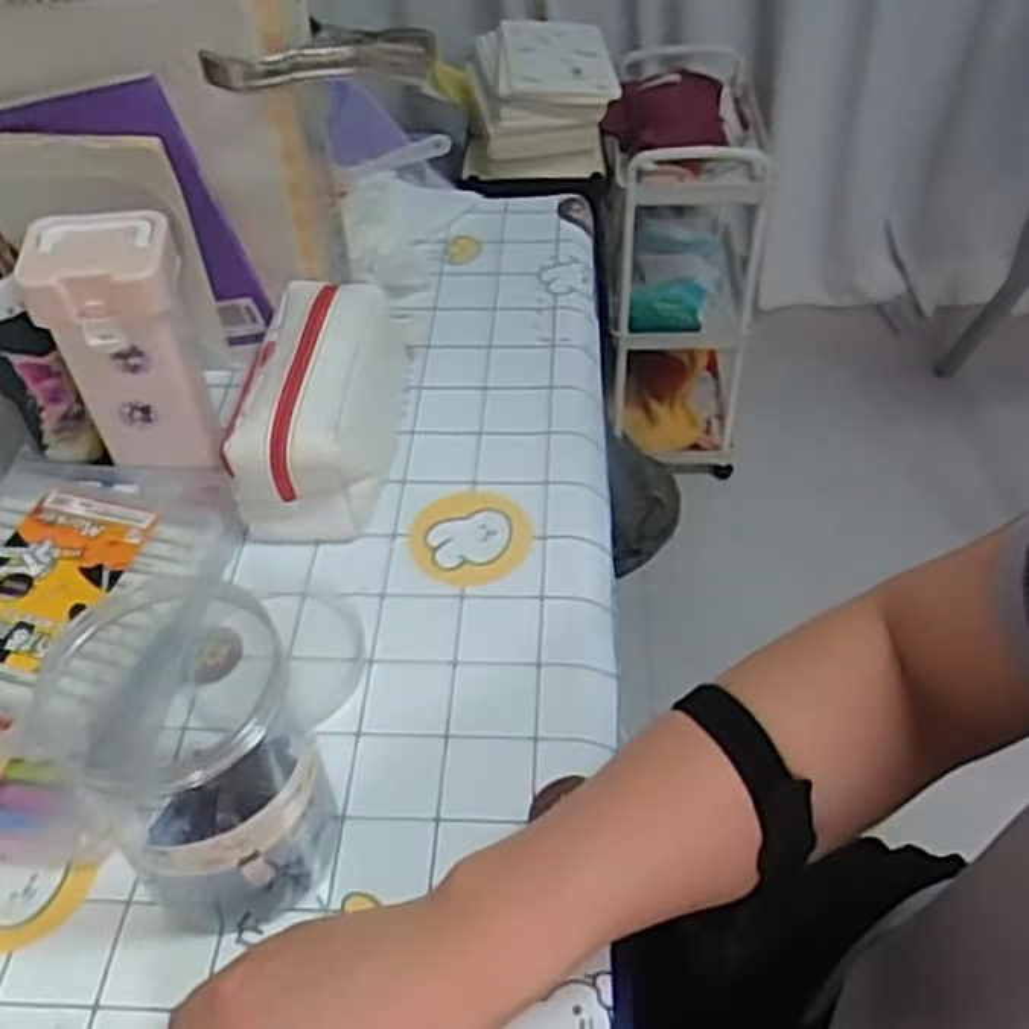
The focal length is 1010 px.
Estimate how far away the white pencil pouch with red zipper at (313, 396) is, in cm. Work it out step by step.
Edge pixels: (356, 283), (280, 541)
True size ~ 18.3 cm
Size in the image = sqrt((356 - 280)**2 + (541 - 283)**2) = 269 px
Depth = focal length * true size / size in the image = 1010 * 18.3 / 269 = 68.7 cm
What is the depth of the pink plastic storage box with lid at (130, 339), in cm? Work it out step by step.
Edge pixels: (85, 214), (145, 466)
True size ~ 16.1 cm
Size in the image = sqrt((145 - 85)**2 + (466 - 214)**2) = 259 px
Depth = focal length * true size / size in the image = 1010 * 16.1 / 259 = 62.8 cm
